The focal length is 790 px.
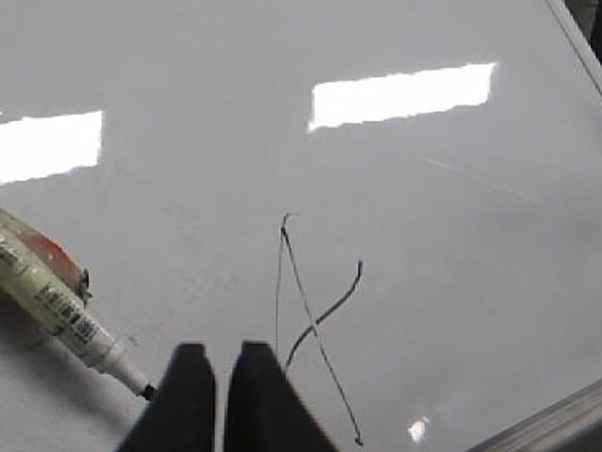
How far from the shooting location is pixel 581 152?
538 mm

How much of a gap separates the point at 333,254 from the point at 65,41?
0.506 feet

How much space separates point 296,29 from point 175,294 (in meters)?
0.177

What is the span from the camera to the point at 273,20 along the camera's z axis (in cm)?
41.5

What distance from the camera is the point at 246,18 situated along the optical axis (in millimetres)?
404

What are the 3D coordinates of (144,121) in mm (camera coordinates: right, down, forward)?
(-68, -45, 339)

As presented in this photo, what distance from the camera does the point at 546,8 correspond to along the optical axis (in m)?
0.595

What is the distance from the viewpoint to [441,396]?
0.378 meters

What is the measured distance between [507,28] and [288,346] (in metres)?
0.320

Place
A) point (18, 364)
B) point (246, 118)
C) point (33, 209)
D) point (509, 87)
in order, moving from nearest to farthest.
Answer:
point (18, 364) < point (33, 209) < point (246, 118) < point (509, 87)

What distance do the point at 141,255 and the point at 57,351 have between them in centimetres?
5.2

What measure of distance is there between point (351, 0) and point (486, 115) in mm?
109

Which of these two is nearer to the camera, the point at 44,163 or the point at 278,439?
the point at 278,439

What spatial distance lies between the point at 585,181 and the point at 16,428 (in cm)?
39.3

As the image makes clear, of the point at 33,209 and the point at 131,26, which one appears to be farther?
the point at 131,26

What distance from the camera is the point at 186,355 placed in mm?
107

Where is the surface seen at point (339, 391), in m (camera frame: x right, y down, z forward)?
(0.016, 0.069, 0.344)

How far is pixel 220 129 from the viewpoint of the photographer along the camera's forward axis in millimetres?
363

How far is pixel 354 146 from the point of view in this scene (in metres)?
0.412

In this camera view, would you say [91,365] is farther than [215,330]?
No

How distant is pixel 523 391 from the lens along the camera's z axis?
41.4cm

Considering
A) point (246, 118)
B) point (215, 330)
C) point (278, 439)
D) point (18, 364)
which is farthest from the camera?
point (246, 118)

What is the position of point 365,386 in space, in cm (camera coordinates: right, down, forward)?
(2.7, 6.9, 35.3)
